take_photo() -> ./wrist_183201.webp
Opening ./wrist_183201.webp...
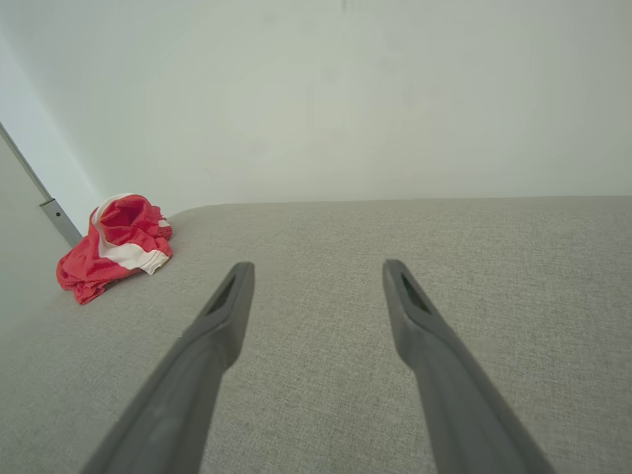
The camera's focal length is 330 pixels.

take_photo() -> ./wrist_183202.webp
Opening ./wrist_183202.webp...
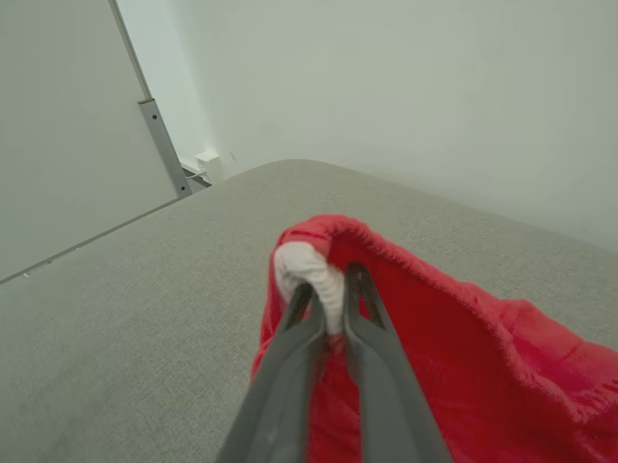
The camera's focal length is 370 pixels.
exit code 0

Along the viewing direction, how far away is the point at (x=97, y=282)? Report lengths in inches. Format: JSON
{"answer_in": 16.8}
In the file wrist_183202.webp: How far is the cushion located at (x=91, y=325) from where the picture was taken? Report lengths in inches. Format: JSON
{"answer_in": 14.3}
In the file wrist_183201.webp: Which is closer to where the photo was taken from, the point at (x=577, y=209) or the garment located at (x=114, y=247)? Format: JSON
{"answer": "point at (x=577, y=209)"}
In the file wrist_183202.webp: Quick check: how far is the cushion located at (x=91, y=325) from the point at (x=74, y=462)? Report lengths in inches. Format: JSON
{"answer_in": 5.6}
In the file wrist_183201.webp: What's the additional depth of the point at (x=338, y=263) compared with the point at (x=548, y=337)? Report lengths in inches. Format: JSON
{"answer_in": 4.9}
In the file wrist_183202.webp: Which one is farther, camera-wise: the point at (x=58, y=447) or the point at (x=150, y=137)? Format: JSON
{"answer": "point at (x=150, y=137)"}
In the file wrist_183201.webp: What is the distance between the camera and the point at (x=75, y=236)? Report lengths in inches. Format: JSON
{"answer_in": 40.7}
